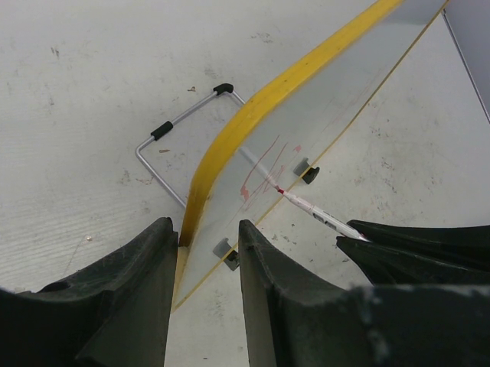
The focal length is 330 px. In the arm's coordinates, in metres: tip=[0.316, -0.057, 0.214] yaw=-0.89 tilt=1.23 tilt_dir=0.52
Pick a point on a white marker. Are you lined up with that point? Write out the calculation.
White marker: at (343, 228)
Spot straight below the gripper: (126, 260)
Gap right in the image ≈ 0.166 m
Gap up in the image ≈ 0.026 m
Image right, in the arm's axes = (cos(yaw), sin(yaw)) = (cos(-0.89), sin(-0.89)) = (0.629, -0.777)
Image up, in the arm's axes = (-sin(yaw), cos(yaw)) = (0.777, 0.629)
Move = gap right × image right + gap up × image up = 0.166 × (0.629, -0.777) + 0.026 × (0.777, 0.629) = (0.125, -0.113) m
Target = tip + move = (0.316, -0.057) + (0.125, -0.113) = (0.441, -0.170) m
Distance to move = √(0.125² + (-0.113)²) = 0.169 m
Lined up (within 0.02 m)? 0.169 ≥ 0.02, so no
